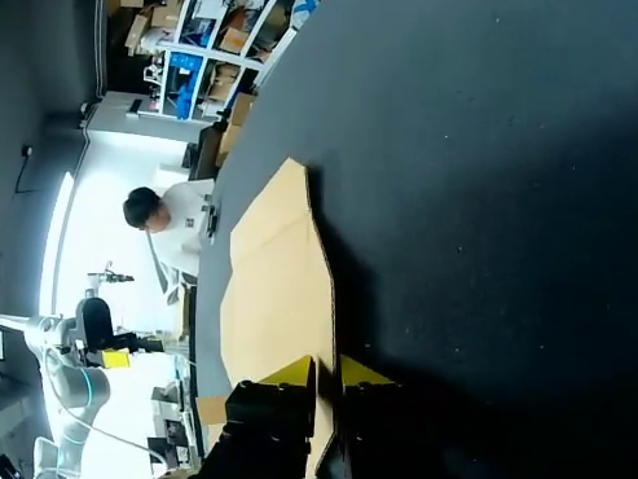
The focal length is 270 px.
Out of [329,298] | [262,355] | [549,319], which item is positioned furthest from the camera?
[262,355]

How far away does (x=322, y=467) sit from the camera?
0.348 feet

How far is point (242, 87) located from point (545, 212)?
324.8cm

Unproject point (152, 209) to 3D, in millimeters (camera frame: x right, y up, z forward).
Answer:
(-849, 164, 1197)

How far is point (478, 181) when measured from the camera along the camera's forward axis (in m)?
0.071

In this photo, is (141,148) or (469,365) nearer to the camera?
(469,365)

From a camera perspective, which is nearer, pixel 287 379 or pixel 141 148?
pixel 287 379

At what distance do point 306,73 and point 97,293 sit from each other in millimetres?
1881

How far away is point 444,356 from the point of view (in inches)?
2.79

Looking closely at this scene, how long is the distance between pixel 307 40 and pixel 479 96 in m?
0.256

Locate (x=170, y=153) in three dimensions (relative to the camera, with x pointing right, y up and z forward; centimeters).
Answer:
(-189.9, 112.2, 299.6)

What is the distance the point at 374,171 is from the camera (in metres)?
0.116

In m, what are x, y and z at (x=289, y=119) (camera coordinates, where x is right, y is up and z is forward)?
(-0.028, 0.112, 0.236)

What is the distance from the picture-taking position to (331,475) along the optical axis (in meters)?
0.099

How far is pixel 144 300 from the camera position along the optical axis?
2595mm

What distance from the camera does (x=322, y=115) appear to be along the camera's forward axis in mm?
173

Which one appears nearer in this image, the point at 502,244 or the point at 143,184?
the point at 502,244

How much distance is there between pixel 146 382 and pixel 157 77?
3452mm

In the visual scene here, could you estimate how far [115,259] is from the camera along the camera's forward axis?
99.58 inches

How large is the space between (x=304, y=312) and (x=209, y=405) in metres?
0.204

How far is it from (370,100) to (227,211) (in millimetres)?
369

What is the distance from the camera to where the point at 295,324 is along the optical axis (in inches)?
5.69

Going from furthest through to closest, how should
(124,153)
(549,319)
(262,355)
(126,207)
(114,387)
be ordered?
(124,153) → (114,387) → (126,207) → (262,355) → (549,319)
